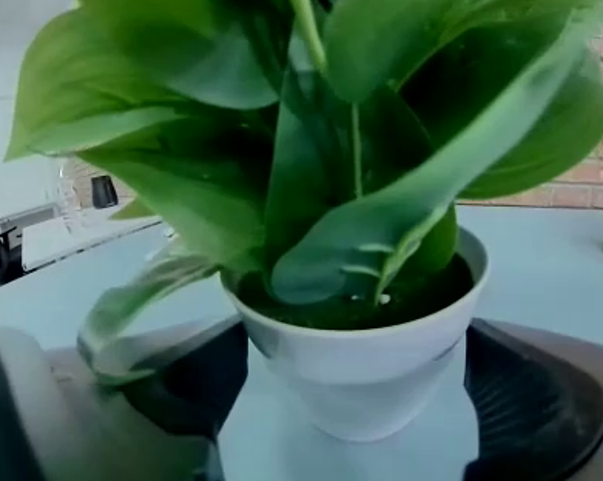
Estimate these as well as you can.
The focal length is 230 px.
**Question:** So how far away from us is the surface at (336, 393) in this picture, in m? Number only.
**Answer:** 0.067

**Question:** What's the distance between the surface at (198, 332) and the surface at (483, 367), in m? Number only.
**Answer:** 0.093

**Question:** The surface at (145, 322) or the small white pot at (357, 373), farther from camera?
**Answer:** surface at (145, 322)

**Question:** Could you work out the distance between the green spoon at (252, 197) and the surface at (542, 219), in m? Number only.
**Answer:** not found

